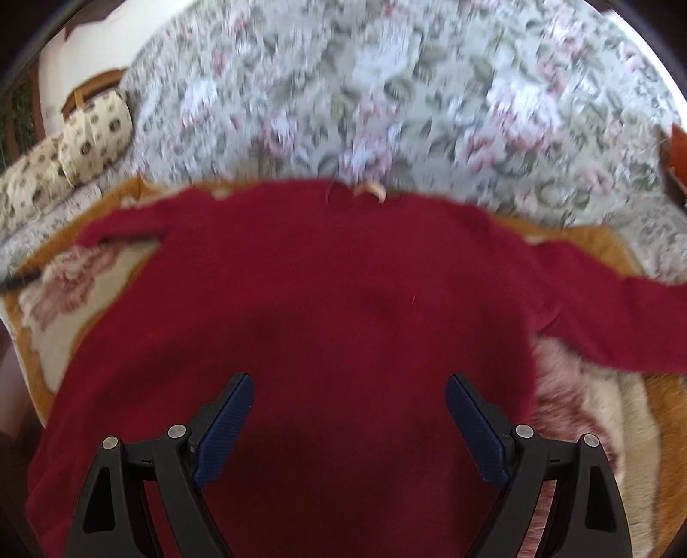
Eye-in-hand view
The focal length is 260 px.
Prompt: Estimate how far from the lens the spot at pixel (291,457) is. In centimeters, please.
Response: approximately 11.0 centimeters

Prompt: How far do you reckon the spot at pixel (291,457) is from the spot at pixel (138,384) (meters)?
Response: approximately 0.105 meters

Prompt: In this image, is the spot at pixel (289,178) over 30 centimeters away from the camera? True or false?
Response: true

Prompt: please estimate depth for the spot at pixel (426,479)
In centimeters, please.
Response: approximately 9.9 centimeters

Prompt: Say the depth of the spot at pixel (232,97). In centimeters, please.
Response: approximately 35.0 centimeters

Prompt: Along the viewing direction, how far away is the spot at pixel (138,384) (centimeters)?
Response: approximately 12.0 centimeters

